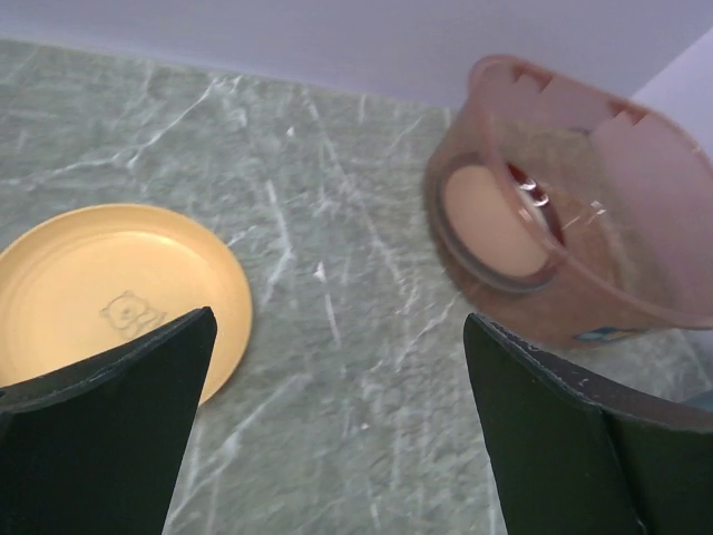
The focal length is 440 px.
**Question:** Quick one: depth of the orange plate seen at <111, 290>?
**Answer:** 0.373 m.

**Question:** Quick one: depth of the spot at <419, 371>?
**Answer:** 0.457 m.

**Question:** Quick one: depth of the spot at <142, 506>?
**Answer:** 0.102 m.

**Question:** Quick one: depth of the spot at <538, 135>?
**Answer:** 0.634 m.

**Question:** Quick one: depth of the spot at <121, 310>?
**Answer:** 0.369 m.

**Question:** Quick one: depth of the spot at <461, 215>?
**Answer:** 0.534 m.

